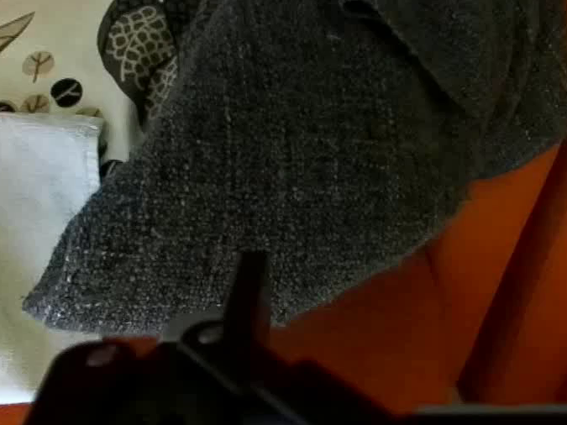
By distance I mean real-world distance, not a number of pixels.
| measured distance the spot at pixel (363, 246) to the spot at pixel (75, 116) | 0.22 m |
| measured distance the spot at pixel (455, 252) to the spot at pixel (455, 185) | 0.25 m |
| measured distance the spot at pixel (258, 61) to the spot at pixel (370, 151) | 0.07 m |
